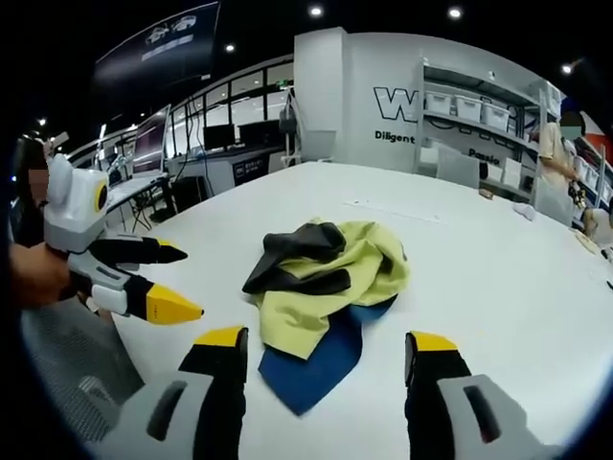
In this image, the depth of pixel 455,116 is roughly 133 centimeters.
The depth of pixel 178,146 is 419 centimeters.
The Euclidean distance from pixel 384,104 to pixel 369,150 measures 69 centimeters.
Between pixel 443,135 and pixel 369,150, the nearer to the camera turns out to be pixel 443,135.
The distance between the lens and pixel 375,102 is 210 centimeters.
Comparing pixel 384,104 with pixel 277,95, the nearer to the camera is pixel 384,104.
The 3D distance between pixel 443,135 and pixel 277,95 comes to 282 centimeters.
